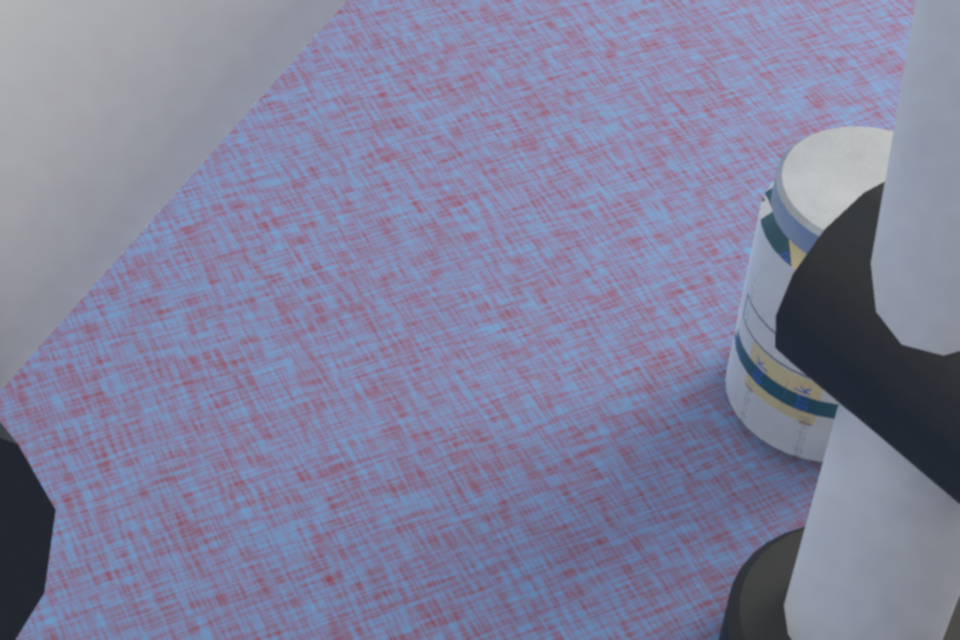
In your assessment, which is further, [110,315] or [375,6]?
[375,6]

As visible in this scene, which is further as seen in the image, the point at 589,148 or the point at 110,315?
the point at 589,148

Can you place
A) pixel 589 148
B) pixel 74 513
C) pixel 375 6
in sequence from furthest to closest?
pixel 375 6, pixel 589 148, pixel 74 513

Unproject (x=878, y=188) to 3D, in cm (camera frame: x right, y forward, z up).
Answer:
(11.8, 56.0, 3.9)

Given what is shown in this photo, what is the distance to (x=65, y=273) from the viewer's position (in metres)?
0.252

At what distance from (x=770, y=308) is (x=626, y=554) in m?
0.110

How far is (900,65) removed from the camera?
955 millimetres

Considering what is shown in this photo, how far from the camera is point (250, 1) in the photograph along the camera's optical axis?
24.5 centimetres

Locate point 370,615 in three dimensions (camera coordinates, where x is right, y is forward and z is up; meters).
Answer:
(-0.041, 0.700, -0.110)

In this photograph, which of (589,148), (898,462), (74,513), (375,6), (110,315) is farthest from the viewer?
(375,6)

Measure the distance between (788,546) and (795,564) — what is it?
36 mm

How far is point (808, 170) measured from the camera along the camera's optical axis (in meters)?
0.708

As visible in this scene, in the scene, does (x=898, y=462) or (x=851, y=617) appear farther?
(x=851, y=617)

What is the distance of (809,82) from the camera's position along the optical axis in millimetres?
942

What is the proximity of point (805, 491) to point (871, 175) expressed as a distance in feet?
0.433

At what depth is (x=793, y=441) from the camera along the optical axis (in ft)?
2.470

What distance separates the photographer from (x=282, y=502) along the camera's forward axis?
73.6cm

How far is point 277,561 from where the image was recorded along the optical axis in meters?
0.716

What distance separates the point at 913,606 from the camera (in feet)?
2.014

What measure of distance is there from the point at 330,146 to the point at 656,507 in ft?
0.837

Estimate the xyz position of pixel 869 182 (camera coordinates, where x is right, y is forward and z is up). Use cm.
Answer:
(14.6, 70.5, 5.1)

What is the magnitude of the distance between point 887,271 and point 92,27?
335 mm

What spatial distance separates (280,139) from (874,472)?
1.319 ft
